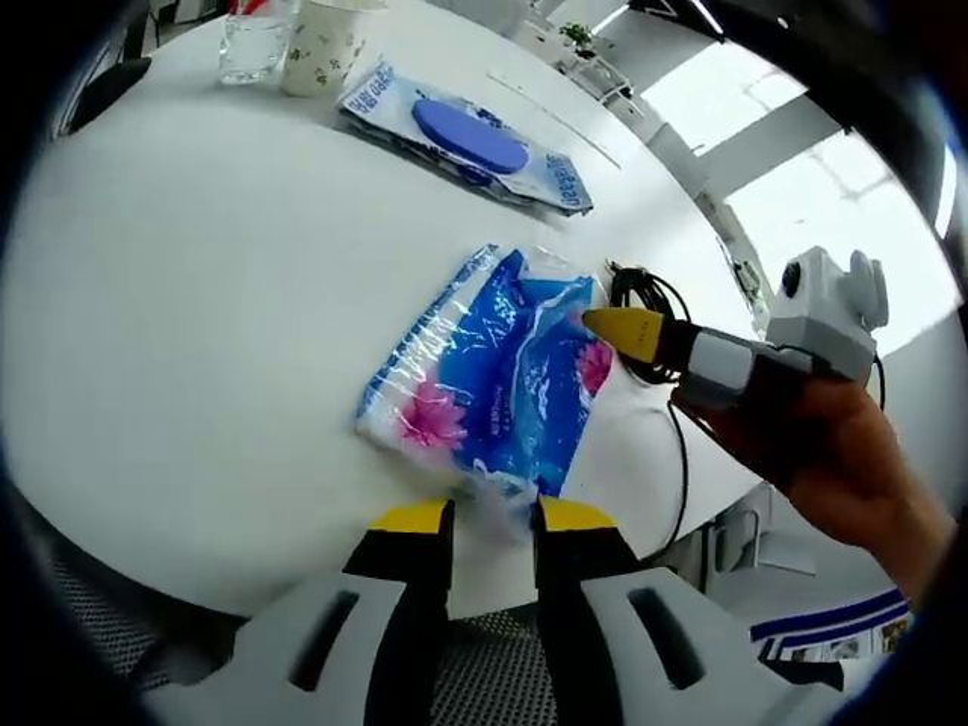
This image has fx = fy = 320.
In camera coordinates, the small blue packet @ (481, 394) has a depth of 13.9 centimeters.
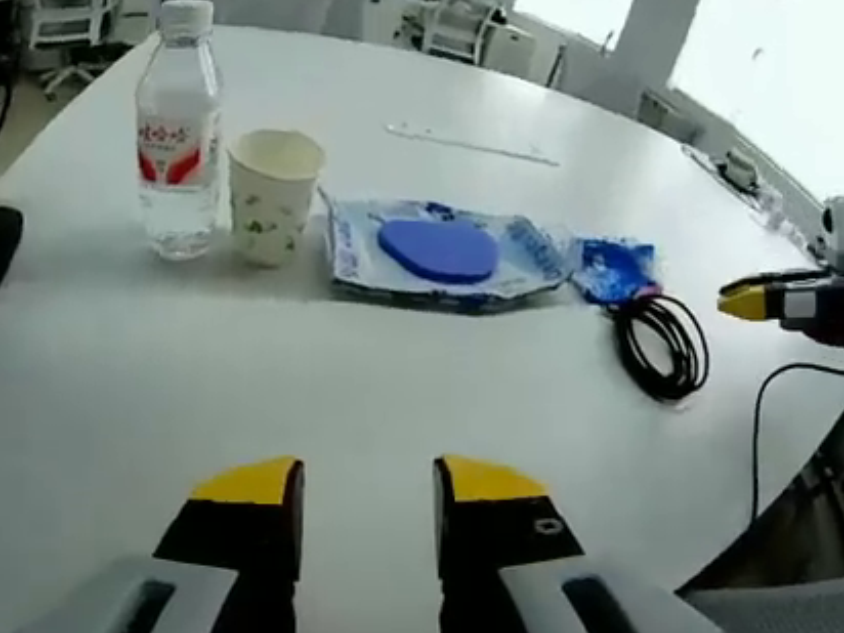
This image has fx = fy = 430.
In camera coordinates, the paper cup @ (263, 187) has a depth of 25.7 centimeters.
